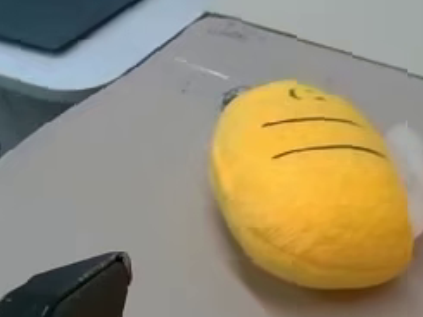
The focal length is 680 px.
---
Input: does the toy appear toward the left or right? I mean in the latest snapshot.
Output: right
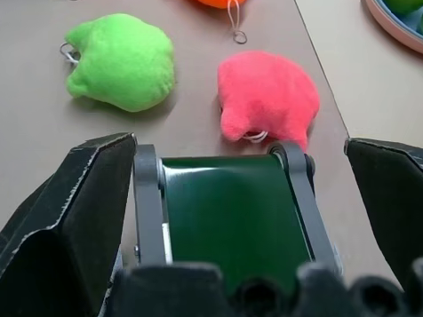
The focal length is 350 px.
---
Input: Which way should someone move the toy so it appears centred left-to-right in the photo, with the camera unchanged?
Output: right
